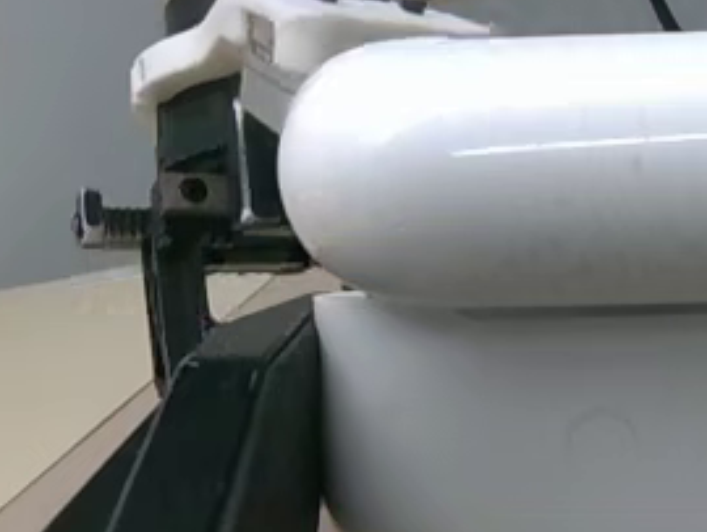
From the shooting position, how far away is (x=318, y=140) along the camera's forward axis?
8.1 centimetres

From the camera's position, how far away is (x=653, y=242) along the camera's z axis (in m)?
0.076

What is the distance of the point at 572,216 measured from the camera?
76 millimetres

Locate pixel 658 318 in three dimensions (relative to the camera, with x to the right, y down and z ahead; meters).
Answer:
(0.026, 0.004, 0.085)

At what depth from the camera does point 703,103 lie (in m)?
0.073

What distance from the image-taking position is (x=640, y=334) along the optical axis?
0.085 meters

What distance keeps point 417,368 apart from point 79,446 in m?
0.428

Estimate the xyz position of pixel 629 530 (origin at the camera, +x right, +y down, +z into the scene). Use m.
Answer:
(0.024, 0.023, 0.086)

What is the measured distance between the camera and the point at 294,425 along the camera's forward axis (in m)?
0.088

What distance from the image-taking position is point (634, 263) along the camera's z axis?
0.077 meters

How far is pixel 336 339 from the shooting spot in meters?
0.092

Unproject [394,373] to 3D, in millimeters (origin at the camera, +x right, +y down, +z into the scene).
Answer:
(4, 9, 90)

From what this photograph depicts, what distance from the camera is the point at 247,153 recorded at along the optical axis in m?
0.258

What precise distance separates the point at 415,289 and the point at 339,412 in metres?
0.017
